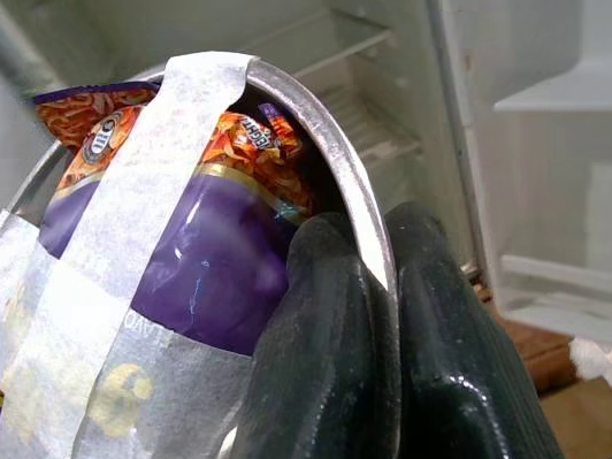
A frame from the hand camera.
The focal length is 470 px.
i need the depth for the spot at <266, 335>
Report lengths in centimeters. Approximately 7.7 cm.
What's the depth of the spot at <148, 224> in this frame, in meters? 0.102 m, roughly.
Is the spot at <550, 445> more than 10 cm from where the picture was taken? no
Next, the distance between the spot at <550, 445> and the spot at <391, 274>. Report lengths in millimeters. About 31 mm apart.
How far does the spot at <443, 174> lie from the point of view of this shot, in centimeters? Roughly 70.3 cm.
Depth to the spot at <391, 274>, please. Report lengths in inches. Somewhere near 2.9 in.
